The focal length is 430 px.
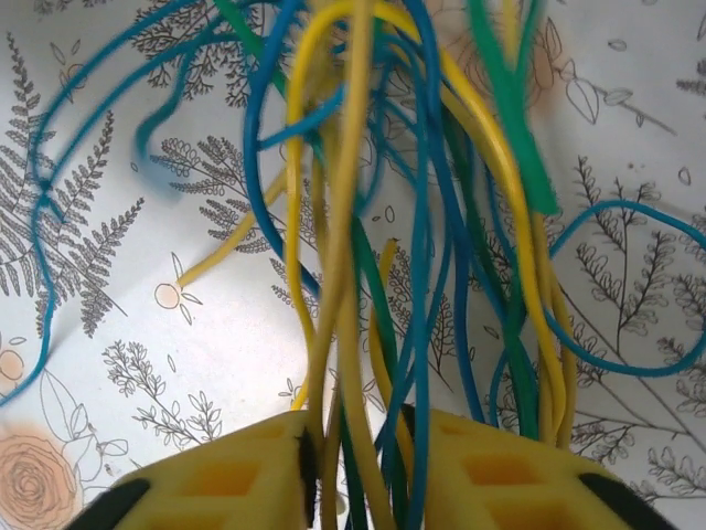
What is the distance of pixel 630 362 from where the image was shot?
0.110m

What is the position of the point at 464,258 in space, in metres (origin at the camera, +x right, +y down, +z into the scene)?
(0.027, -0.001, 0.109)

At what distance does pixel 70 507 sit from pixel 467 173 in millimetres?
172

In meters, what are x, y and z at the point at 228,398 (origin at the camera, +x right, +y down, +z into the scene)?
(-0.039, 0.041, 0.133)

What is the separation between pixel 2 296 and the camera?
14.5 cm

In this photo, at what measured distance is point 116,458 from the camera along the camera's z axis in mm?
143

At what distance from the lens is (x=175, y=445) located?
5.43 inches

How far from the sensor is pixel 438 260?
116 mm

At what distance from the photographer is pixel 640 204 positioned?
0.106m

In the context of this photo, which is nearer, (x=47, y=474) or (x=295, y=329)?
(x=295, y=329)

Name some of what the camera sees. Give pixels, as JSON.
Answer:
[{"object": "cables", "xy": [353, 221]}]

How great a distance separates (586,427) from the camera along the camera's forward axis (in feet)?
0.374

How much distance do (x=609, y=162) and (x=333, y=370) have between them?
9.2cm

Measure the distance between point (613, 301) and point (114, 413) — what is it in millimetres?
155

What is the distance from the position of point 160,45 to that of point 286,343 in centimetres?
9.5

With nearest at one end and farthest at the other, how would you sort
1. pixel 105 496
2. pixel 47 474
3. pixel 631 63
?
pixel 105 496
pixel 631 63
pixel 47 474

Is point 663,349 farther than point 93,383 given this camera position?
No

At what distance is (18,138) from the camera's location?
13.8 centimetres
